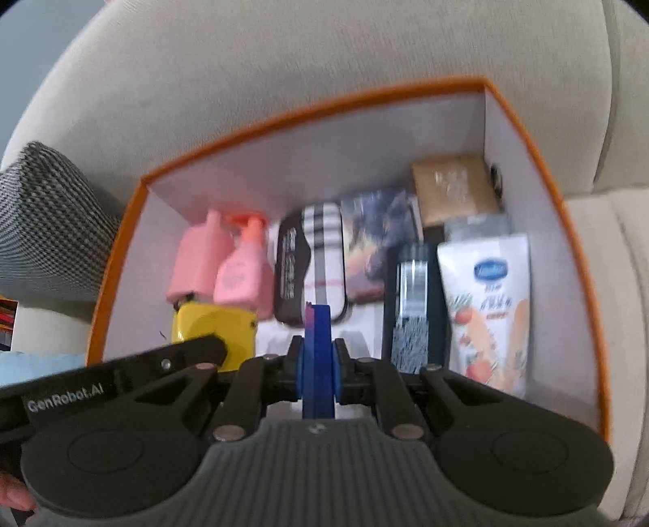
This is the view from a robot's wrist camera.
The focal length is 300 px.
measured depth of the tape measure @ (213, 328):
16.9cm
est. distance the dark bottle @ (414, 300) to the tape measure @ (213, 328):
11.3cm
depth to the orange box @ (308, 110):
18.1cm
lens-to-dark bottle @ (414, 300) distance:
16.8cm
